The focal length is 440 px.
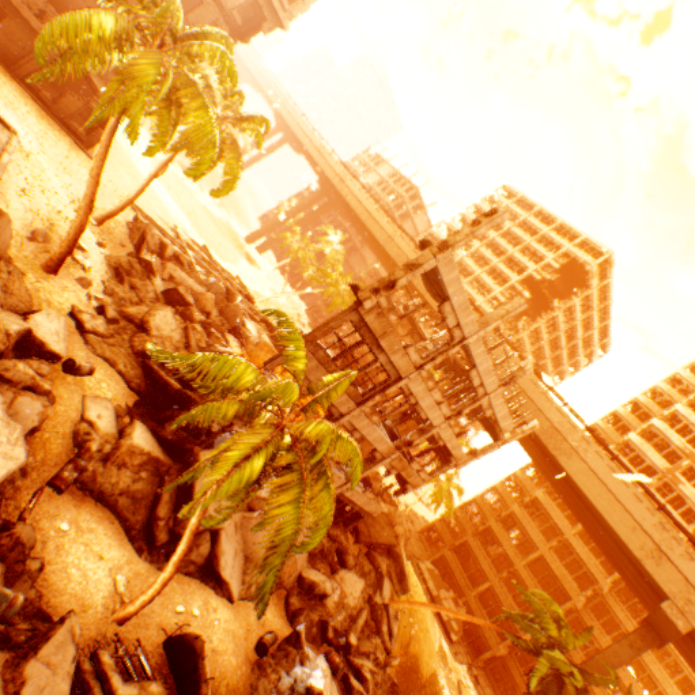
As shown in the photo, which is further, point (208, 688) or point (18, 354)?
point (18, 354)

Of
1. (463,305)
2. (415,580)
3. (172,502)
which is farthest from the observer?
(415,580)

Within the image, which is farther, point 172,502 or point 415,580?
point 415,580

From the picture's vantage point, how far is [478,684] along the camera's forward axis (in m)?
39.8

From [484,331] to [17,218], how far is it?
63.6 feet

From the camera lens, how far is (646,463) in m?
44.1

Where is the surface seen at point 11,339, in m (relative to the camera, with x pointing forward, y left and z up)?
(12.36, 8.98, 0.25)

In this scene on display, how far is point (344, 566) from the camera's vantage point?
2454 cm

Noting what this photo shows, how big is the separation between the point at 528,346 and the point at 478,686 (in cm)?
4269

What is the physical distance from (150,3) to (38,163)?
1112 cm

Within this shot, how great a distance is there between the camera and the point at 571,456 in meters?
31.5

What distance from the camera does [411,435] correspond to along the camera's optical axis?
2260cm

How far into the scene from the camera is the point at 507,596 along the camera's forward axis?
142 ft

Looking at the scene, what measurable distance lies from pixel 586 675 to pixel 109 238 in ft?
115

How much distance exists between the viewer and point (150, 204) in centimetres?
3581

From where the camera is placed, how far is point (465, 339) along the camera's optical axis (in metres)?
18.4

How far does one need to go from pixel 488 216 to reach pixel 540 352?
61.7 meters

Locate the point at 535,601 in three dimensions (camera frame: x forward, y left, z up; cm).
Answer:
(2329, -1023, -1372)

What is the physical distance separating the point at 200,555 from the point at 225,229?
211 feet

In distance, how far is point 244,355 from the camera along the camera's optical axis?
30365mm

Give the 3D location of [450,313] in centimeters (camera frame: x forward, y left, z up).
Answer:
(1724, -422, 139)

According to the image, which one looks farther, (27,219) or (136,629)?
(27,219)

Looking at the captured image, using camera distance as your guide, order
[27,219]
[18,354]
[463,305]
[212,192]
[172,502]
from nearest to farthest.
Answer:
1. [18,354]
2. [172,502]
3. [463,305]
4. [27,219]
5. [212,192]
